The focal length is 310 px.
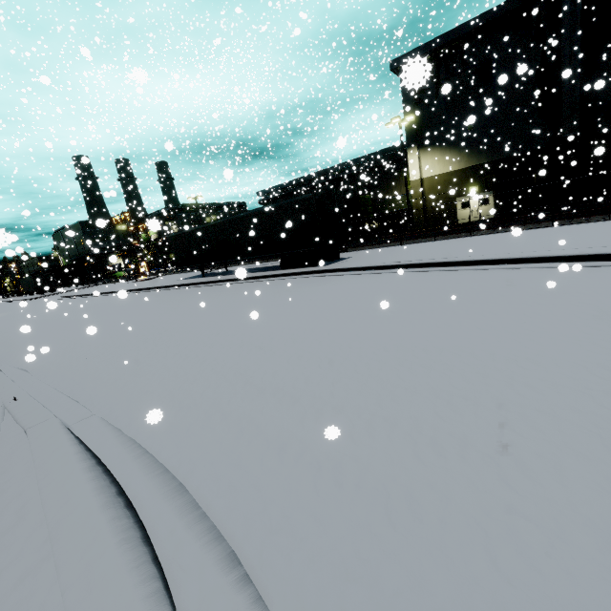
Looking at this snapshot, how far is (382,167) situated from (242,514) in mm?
44658

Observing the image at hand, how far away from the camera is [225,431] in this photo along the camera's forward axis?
3.52 m

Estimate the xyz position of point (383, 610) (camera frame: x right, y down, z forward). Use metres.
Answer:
(0.42, 1.64, 1.64)

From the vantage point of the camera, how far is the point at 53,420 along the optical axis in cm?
397

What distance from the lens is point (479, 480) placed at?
2285 millimetres

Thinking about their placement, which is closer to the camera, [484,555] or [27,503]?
[484,555]

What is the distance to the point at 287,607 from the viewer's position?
173 centimetres

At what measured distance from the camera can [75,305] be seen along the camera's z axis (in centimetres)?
2292

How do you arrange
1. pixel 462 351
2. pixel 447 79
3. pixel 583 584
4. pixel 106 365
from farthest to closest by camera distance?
pixel 447 79, pixel 106 365, pixel 462 351, pixel 583 584

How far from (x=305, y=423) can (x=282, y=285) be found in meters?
10.6

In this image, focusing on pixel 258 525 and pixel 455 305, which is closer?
pixel 258 525

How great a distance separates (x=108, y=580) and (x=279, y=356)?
3.81 m

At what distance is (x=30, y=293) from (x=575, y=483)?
306 ft

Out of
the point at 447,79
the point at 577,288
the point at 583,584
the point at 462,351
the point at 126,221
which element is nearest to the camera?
the point at 583,584

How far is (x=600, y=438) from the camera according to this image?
246cm

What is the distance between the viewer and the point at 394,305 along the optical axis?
23.8ft

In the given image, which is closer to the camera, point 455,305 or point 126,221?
point 455,305

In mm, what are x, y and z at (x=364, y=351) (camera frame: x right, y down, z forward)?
(959, 756, 4988)

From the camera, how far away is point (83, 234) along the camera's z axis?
75.6m

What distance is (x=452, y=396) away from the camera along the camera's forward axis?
3359mm

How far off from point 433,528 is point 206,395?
11.2ft

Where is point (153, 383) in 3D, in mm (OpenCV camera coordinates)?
(-2671, 1365, 5359)

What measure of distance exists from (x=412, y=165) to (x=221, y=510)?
33.7 m
